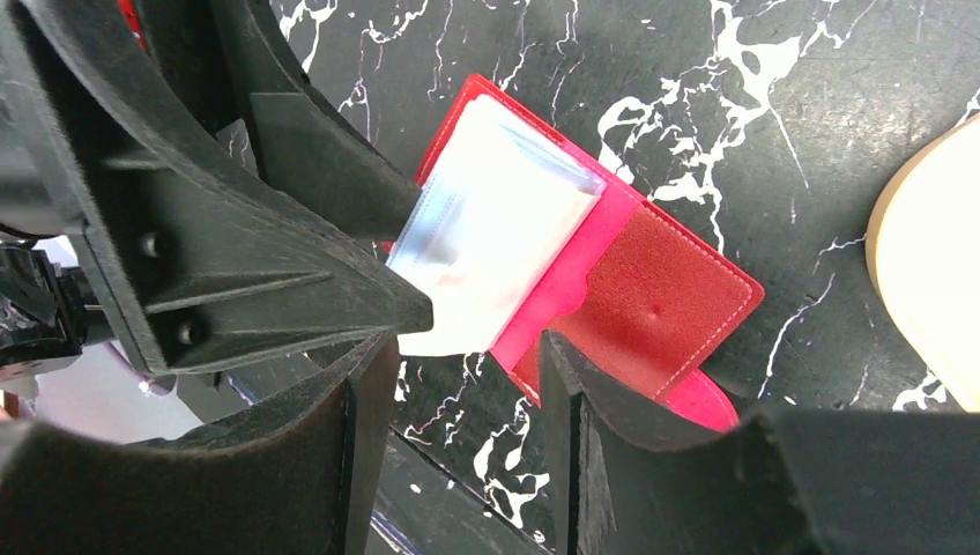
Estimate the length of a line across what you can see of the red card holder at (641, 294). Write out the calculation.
Real size: about 9.8 cm
Opposite edges: (499, 362), (630, 187)
Size in pixels = sqrt((630 - 499)^2 + (362 - 187)^2) = 219 px
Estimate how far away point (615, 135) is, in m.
0.207
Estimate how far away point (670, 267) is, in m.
0.190
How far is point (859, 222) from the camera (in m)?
0.169
